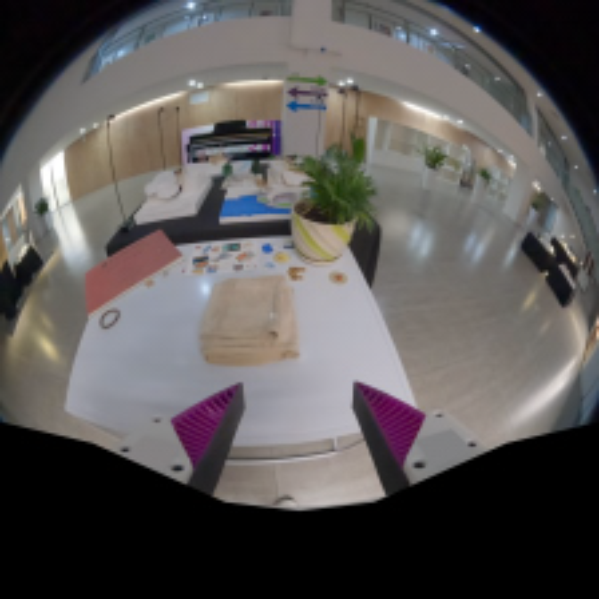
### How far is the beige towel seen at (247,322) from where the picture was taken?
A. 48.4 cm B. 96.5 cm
A

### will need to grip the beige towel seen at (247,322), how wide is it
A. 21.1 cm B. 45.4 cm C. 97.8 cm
A

